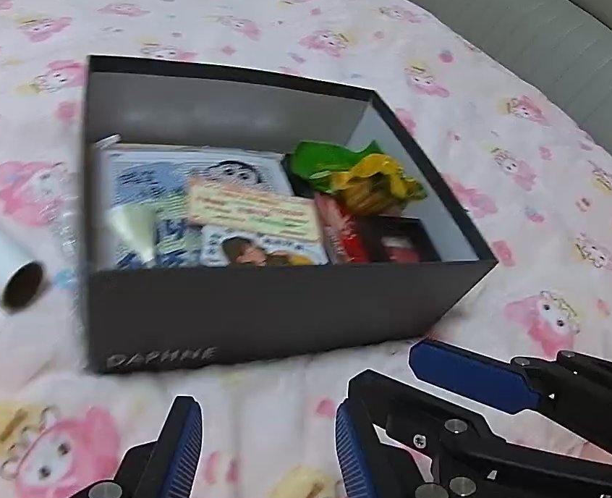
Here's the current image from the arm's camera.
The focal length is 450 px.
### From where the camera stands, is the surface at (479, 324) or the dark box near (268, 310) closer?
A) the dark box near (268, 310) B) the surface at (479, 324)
A

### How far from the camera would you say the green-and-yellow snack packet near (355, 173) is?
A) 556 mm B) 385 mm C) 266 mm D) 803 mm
B

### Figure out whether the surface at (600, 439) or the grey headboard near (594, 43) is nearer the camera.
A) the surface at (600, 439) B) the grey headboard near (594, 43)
A

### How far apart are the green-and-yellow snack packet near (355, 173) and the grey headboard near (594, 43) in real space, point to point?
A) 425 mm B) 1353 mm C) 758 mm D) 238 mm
C

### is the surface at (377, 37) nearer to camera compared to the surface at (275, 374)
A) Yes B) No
B

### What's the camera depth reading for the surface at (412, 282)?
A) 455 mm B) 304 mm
B

